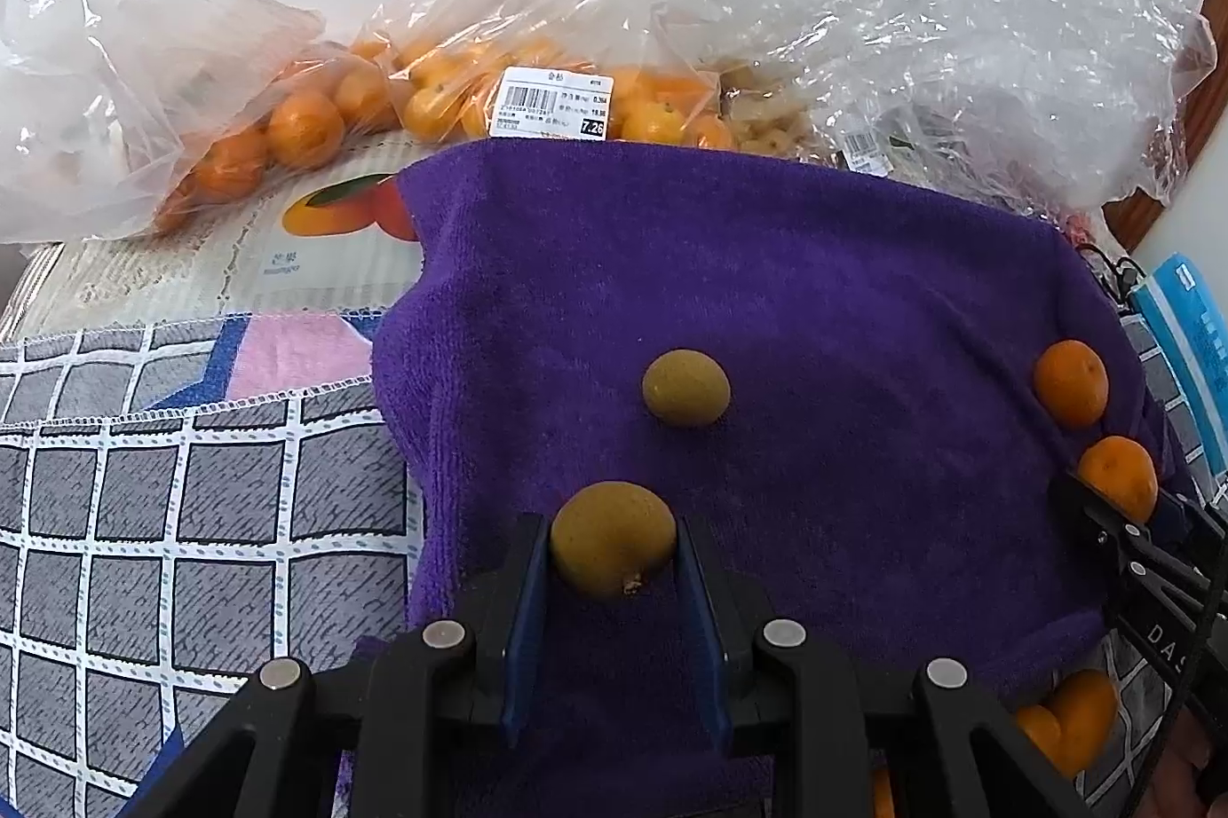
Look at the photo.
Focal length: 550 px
If a reach ended at the red fruit at x=390, y=215 instead of the small yellow-green fruit at x=612, y=535, which way must the arm go to fix it, left or right?
Answer: right
In image pixel coordinates, with x growing rightward, does the small yellow-green fruit at x=612, y=535 have a smaller x value than the red fruit at x=390, y=215?
Answer: no
If the red fruit at x=390, y=215 and the small yellow-green fruit at x=612, y=535 swapped places, would the red fruit at x=390, y=215 look smaller to the camera afterward?
Answer: no
If a cord tied at the lens exactly reached the red fruit at x=390, y=215, would it be too short for the small yellow-green fruit at x=612, y=535?
Answer: no
